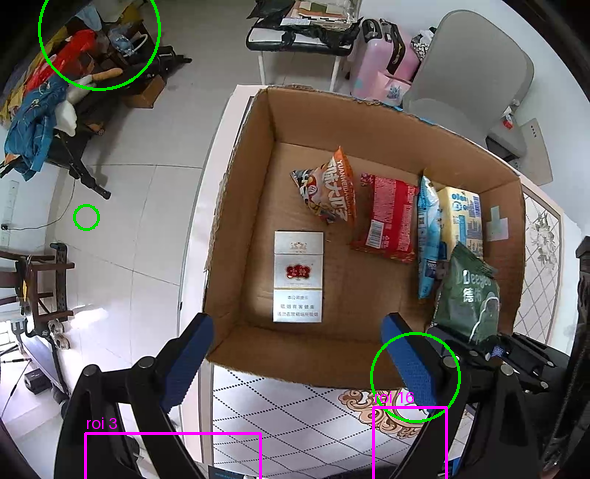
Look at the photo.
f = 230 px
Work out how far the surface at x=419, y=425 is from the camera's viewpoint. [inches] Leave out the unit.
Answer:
10.3
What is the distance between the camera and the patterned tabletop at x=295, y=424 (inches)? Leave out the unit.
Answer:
10.3
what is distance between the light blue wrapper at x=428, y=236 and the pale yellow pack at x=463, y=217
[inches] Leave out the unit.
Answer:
2.1
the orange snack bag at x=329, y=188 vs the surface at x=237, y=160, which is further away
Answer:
orange snack bag at x=329, y=188
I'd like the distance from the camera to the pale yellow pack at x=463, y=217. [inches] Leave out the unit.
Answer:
8.6
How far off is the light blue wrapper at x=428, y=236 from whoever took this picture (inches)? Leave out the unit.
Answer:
9.6
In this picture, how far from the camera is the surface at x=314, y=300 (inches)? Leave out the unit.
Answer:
9.6
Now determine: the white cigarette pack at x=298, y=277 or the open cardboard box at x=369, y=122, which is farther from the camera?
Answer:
white cigarette pack
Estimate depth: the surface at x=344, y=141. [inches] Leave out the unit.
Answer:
9.4
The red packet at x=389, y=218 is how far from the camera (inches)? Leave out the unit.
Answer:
9.5
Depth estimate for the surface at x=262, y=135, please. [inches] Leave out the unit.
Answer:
8.3
